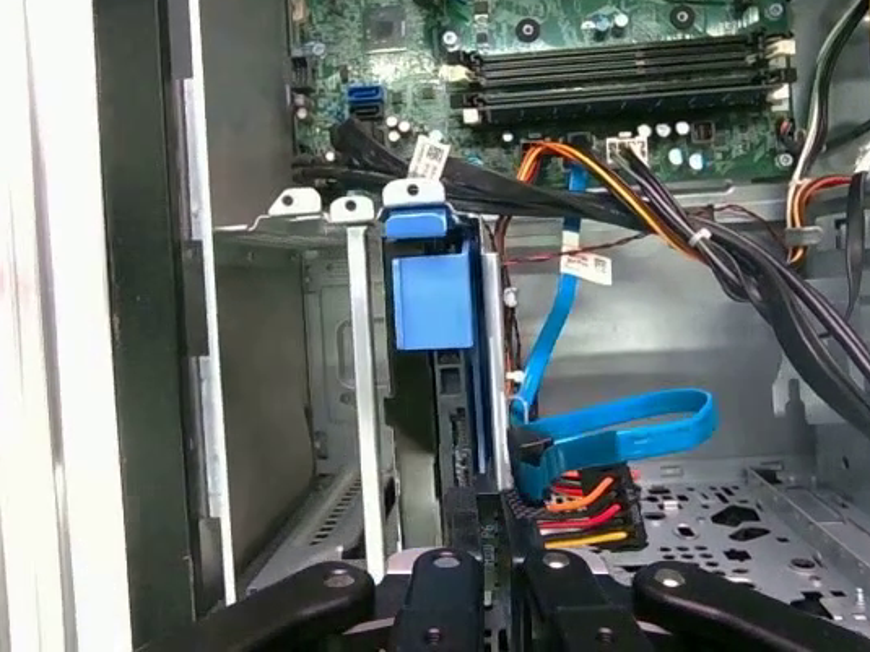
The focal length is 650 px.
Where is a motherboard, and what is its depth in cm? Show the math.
Pixel: (487, 13)
Edges: (290, 26), (789, 26)
Span in pixels = 789 - 290 = 499 px
Real span ≈ 24.7 cm
Depth = focal length * real span / span in pixels = 650 * 24.7 / 499 = 32.2 cm
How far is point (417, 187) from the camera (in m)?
0.18
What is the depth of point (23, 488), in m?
0.36
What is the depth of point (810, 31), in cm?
31.8
